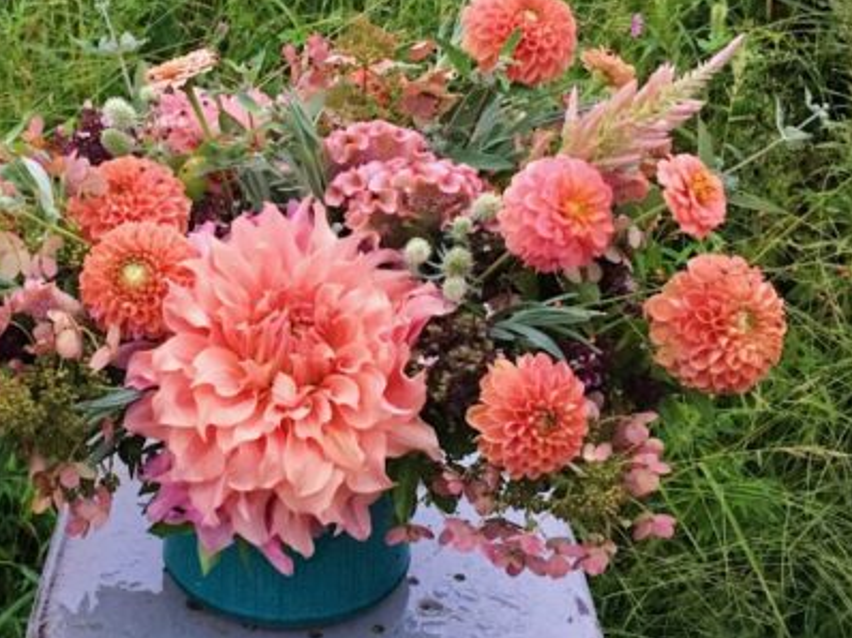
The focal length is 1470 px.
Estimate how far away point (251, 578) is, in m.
1.039
